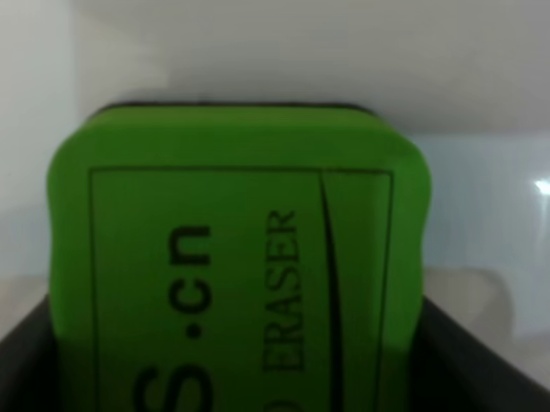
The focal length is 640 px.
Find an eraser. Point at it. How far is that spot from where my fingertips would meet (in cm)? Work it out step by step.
Where the fingertips would meet: at (228, 320), depth ≈ 12.0 cm
Eraser: at (239, 243), depth ≈ 9.5 cm
Forward = object depth − fingertip depth = 9.5 − 12.0 = -2.5 cm
Right of the fingertips ≈ 0.1 cm
Down from the fingertips ≈ -1.8 cm
Total distance = √(forward² + right² + down²) = √((-2.5)² + 0.1² + (-1.8)²) = 3.1 cm
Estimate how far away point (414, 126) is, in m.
0.117
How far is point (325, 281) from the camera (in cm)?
9.5
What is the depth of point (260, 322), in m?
0.097
